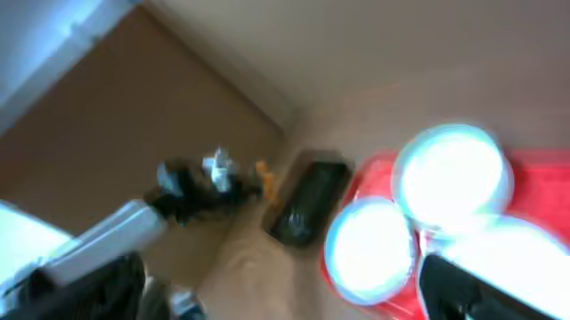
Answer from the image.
[INFO] the surface at (510, 289) depth (from camera): 37 cm
[INFO] the surface at (390, 208) or the surface at (214, 260) nearer camera: The surface at (390, 208)
[INFO] the surface at (508, 131) depth value: 49 cm
